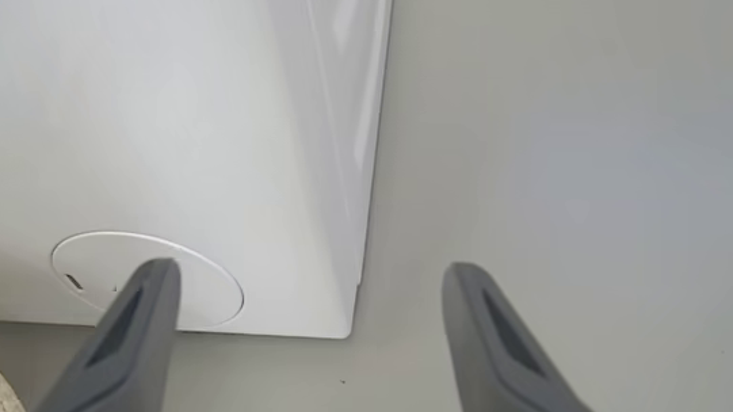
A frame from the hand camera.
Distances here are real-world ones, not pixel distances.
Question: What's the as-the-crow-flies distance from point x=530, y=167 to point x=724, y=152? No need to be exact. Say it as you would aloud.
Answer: Five inches.

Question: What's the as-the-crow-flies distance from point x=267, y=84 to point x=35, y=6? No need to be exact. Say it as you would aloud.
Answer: Three inches.

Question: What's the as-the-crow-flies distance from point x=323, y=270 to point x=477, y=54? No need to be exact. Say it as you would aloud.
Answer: Twelve inches.

